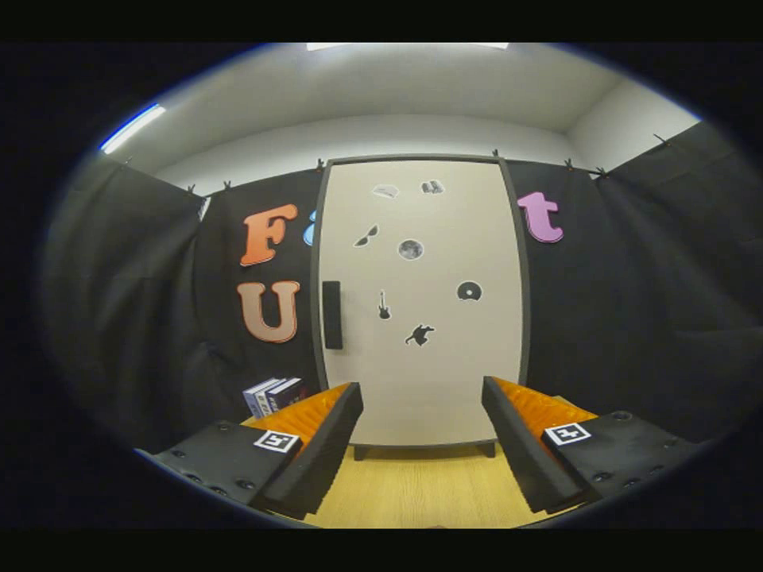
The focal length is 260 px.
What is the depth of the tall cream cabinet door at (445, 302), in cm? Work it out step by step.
True size ≈ 35.7 cm
Edges: (339, 302), (524, 302)
Apparent size = 524 - 339 = 185 px
Distance from the camera = focal length × true size / apparent size = 260 × 35.7 / 185 = 50.2 cm
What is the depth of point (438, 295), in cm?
48.1
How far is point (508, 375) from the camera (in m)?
0.477
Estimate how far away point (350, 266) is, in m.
0.484
